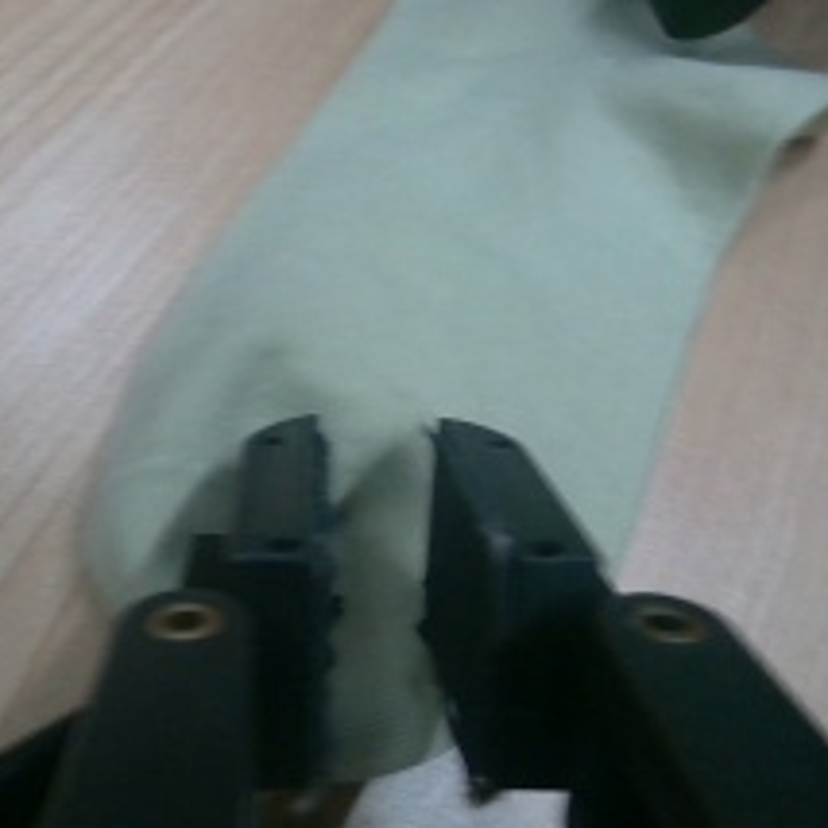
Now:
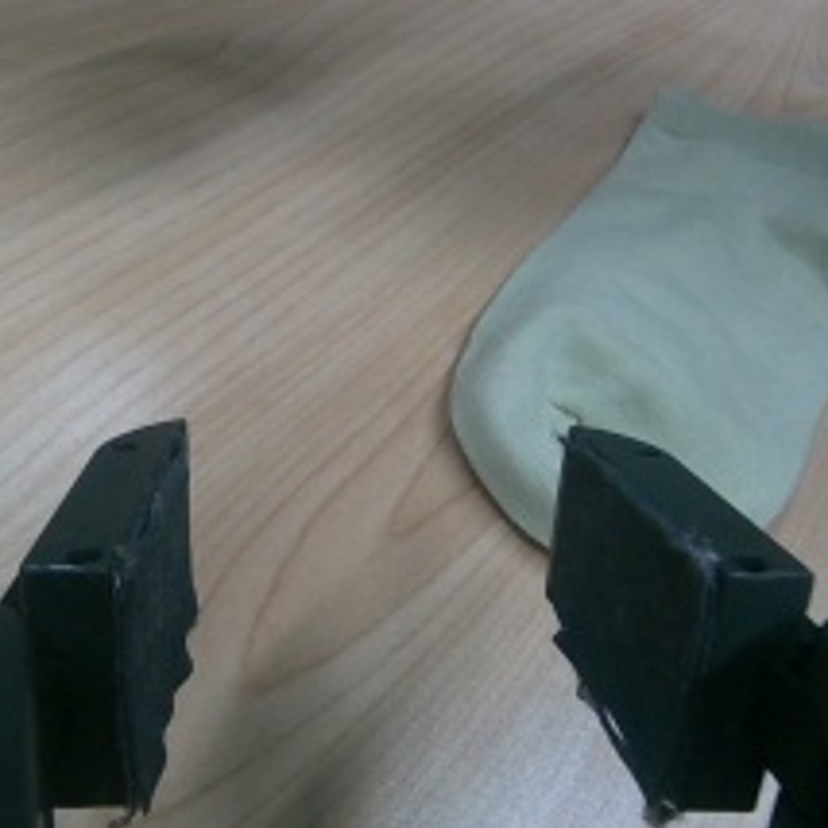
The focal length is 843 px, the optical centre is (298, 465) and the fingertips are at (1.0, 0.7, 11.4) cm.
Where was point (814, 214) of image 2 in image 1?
[662, 74]
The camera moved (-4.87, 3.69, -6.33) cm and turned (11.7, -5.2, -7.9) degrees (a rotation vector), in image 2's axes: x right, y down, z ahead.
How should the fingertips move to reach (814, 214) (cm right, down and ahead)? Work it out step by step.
Match in image 1: (662, 74)
Lens distortion: small
With the camera's turn undone = (662, 74) rotated by (-11.7, 5.2, 7.9) degrees = (768, 311)
Parallax in y = 311 - 214 = 97 px
Pixels from centre = 311 - 465 = -154 px
Depth = (focal length × move down - pixels from centre × move ahead) / parallax = (843 × 3.69 - (-154) × (-6.33)) / 97 = (3110.67 - 974.82) / 97 = 2135.85 / 97 = 22.0 cm
Right of the camera ≈ 13.6 cm
Down from the camera ≈ -6.6 cm
Offset = (right, down, depth) - fingertips = (13.6, -6.6, 22.0) - (1.0, 0.7, 11.4) = (12.6, -7.3, 10.6) cm
Would closing now pinch that exact spot? no
